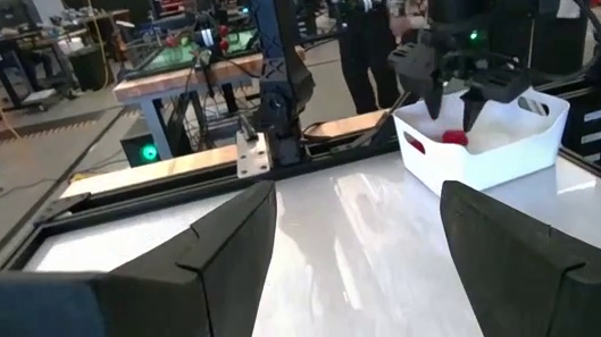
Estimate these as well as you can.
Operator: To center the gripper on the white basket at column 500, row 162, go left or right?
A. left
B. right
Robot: B. right
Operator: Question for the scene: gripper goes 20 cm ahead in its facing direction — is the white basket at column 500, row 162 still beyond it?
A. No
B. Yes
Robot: B. Yes
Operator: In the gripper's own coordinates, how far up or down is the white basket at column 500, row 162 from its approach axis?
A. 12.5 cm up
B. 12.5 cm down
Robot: B. 12.5 cm down
